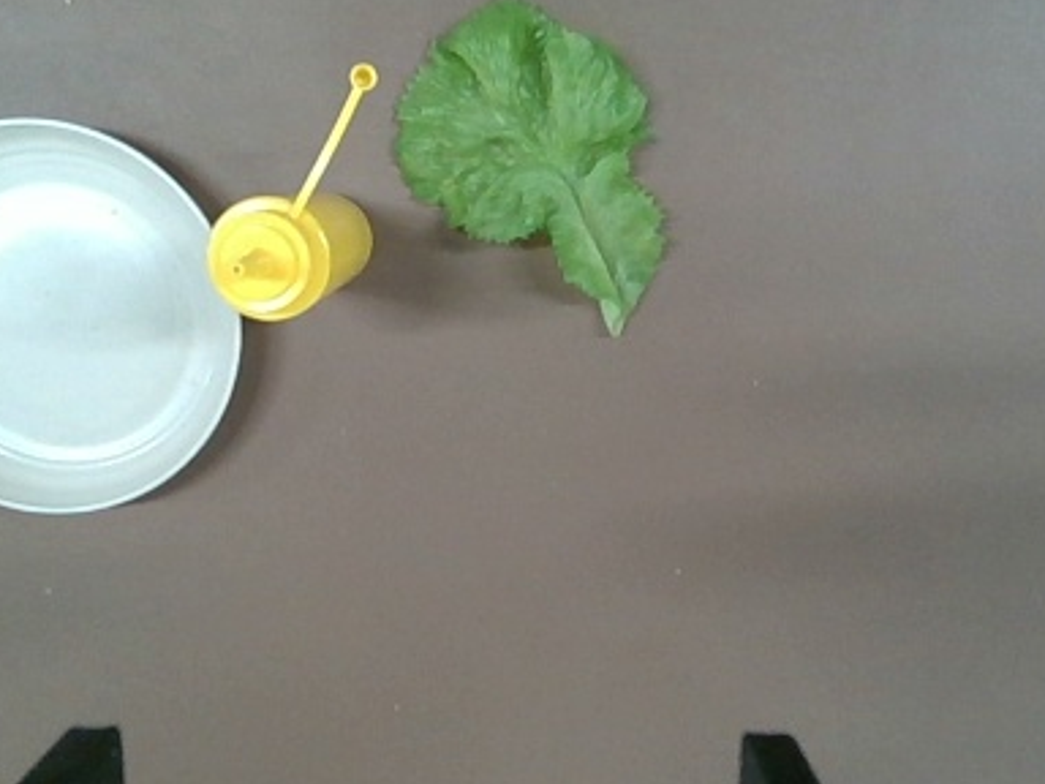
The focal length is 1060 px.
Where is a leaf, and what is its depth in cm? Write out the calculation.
Position in the image: (523, 112)
Edges: (421, 62), (659, 222)
Span in pixels = √((659 - 421)² + (222 - 62)²) = 287 px
Real span ≈ 14.1 cm
Depth = focal length × real span / span in pixels = 1060 × 14.1 / 287 = 52.1 cm
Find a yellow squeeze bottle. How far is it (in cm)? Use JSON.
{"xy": [281, 254], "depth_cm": 39.4}
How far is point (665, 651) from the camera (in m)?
0.58
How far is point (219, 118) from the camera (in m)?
0.53
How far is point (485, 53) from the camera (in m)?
0.50
